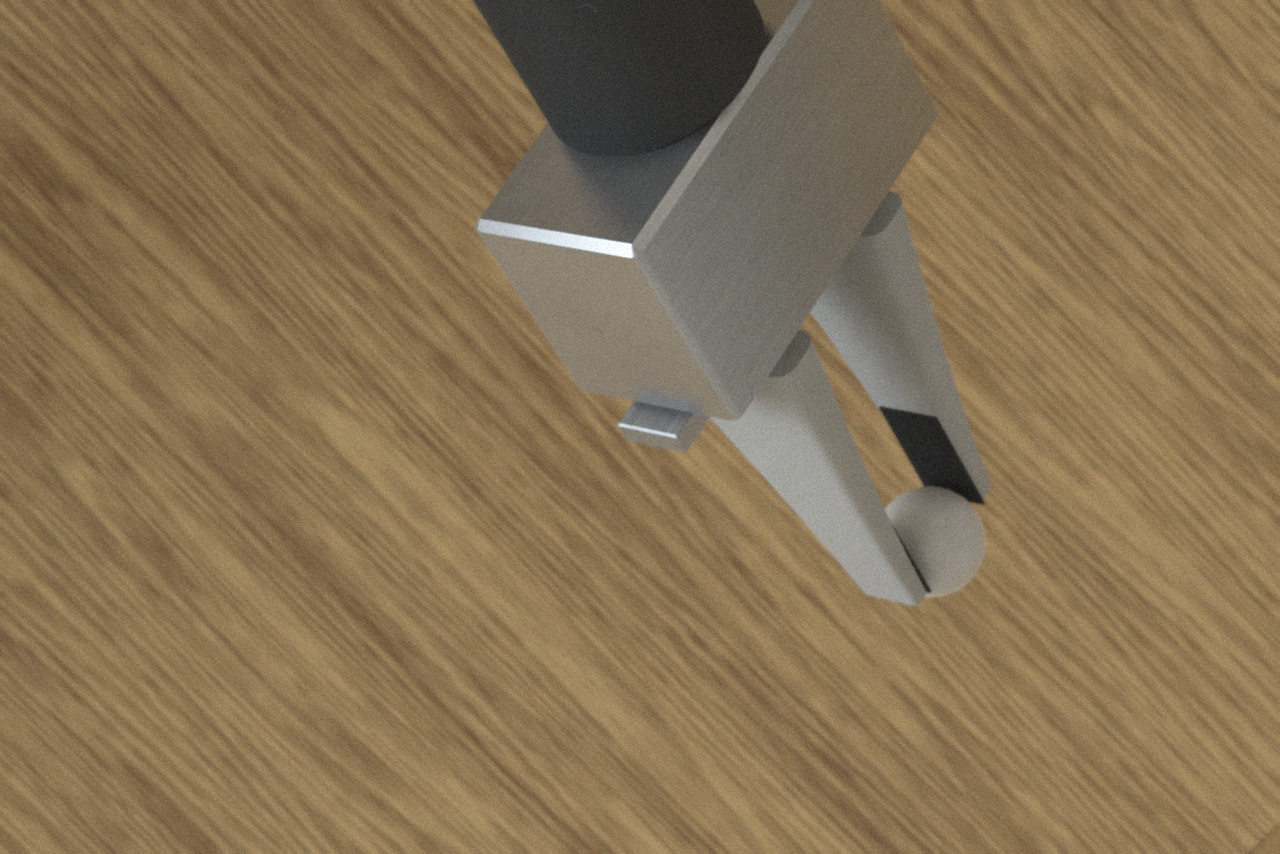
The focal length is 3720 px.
Query: How far into the scene is the ball near (x=939, y=536), counting from the camera? A rough figure will do.
Result: 88 centimetres
Query: How far does the camera sit from the surface at (x=592, y=142)? A rough figure will do.
Result: 77 centimetres
Query: How far off is the surface at (x=730, y=283) from whoever took this picture? A rough figure will do.
Result: 78 centimetres
Query: What's the distance to the surface at (x=587, y=90) from the camera position? A rough figure will do.
Result: 76 centimetres
Query: Please give distance of the surface at (x=730, y=283) from the ball near (x=939, y=536). A rough figure will do.
Result: 12 centimetres
Query: Distance of the surface at (x=531, y=120) from the lens? A rough figure will do.
Result: 122 centimetres
Query: If you measured straight from the surface at (x=627, y=115) to the surface at (x=798, y=353) with a ruler, what would you get? A rough figure will do.
Result: 8 centimetres
